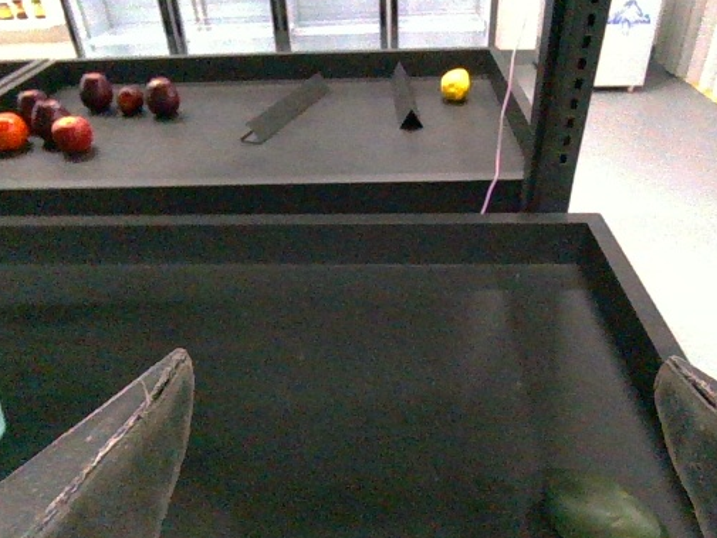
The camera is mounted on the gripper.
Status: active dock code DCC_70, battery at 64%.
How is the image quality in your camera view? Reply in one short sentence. The image is grainy and slightly soft, with a dark foreground and a bright background.
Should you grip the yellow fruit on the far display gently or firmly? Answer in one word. Gently
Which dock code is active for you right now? DCC_70
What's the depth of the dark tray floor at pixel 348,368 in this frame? roughly 654 millimeters
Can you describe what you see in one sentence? I see a mostly empty black display bin with a dark green object near its front right corner, and behind it another black display holding some red, dark purple and yellow produce, with what look like glass-fronted coolers in the background.
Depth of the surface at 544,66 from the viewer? roughly 693 millimeters
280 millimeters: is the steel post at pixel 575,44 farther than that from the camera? yes
